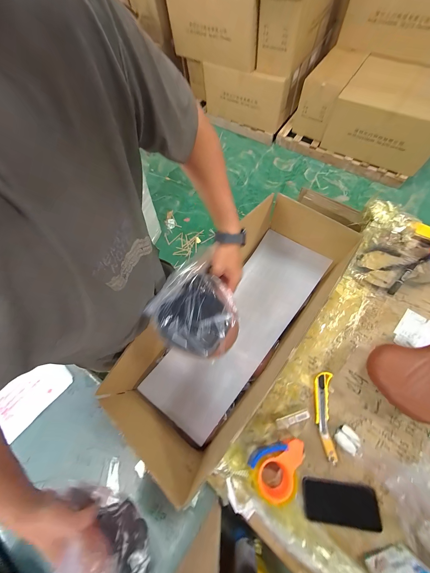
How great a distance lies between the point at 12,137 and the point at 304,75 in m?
2.46

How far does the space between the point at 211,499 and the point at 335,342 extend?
1.915 feet

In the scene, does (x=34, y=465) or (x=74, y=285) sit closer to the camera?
(x=74, y=285)

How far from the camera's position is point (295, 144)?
1.94 m

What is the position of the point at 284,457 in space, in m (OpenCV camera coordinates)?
(0.167, 0.412, 0.504)

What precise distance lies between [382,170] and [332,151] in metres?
0.42

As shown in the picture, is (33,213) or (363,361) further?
(363,361)

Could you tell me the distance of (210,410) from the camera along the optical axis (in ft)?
2.17

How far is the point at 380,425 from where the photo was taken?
21.96 inches

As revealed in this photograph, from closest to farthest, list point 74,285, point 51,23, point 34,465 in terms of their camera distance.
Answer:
point 51,23 < point 74,285 < point 34,465

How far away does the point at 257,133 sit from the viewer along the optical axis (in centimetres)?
197.2

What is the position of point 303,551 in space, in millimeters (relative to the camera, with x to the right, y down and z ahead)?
(197, 588, 466)

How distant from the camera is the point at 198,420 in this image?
650mm

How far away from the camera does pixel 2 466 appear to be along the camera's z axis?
14.74 inches

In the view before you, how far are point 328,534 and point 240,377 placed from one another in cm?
38.9

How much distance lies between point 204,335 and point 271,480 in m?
0.42

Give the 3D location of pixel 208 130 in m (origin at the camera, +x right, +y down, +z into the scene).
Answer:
(-0.012, -0.287, 0.385)

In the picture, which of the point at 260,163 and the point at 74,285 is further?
the point at 260,163

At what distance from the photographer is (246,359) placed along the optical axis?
72.4 centimetres

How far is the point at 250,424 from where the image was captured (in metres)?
0.58

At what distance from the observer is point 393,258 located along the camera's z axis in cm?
72.6

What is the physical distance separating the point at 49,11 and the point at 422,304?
3.140ft

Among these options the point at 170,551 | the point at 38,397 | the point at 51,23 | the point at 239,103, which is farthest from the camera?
the point at 239,103
